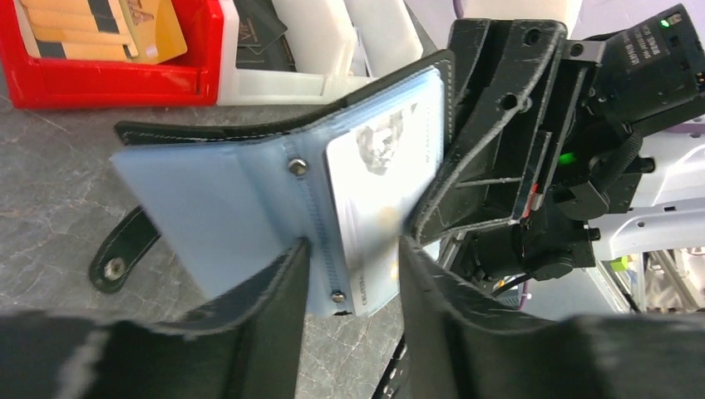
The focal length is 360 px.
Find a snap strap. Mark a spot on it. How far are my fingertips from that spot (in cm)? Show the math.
Where the fingertips would meet: pixel (353, 245), depth ≈ 14.9 cm
Snap strap: pixel (125, 250), depth ≈ 23.6 cm
Forward = object depth - fingertip depth = 23.6 - 14.9 = 8.7 cm
Right of the fingertips ≈ -15.2 cm
Down from the fingertips ≈ 1.5 cm
Straight-line distance = sqrt(forward^2 + right^2 + down^2) = sqrt(8.7^2 + (-15.2)^2 + 1.5^2) = 17.6 cm
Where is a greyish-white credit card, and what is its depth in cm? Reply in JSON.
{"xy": [377, 191], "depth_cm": 13.2}
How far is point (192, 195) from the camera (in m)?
0.127
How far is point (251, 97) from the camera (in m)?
0.299
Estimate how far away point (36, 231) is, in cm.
21.2
